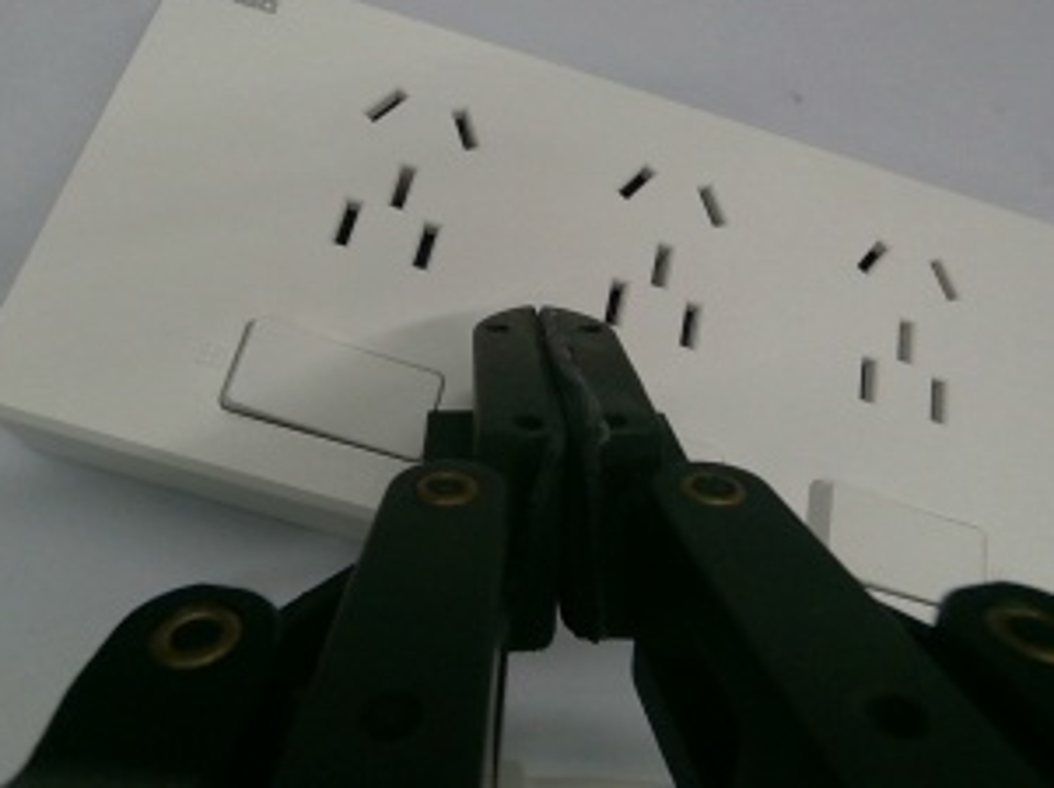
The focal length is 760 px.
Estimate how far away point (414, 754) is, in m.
0.046
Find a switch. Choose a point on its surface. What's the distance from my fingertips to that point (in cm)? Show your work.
Where the fingertips would meet: at (551, 418), depth ≈ 11.4 cm
Switch: at (309, 383), depth ≈ 10.9 cm
Forward = object depth - fingertip depth = 10.9 - 11.4 = -0.5 cm
Right of the fingertips ≈ -3.5 cm
Down from the fingertips ≈ -0.5 cm
Straight-line distance = √(forward² + right² + down²) = √((-0.5)² + (-3.5)² + (-0.5)²) = 3.6 cm
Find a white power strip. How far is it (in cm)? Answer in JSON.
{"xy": [355, 183], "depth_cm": 12.2}
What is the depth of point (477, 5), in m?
0.169
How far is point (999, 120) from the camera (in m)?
0.183
